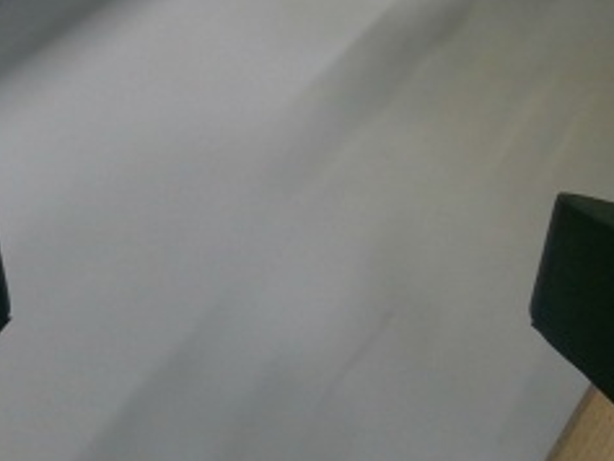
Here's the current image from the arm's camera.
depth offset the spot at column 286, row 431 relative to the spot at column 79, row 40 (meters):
-0.067
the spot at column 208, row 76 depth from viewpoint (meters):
0.191
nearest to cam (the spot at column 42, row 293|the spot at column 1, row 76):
spot at column 42, row 293
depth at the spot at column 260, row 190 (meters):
0.166
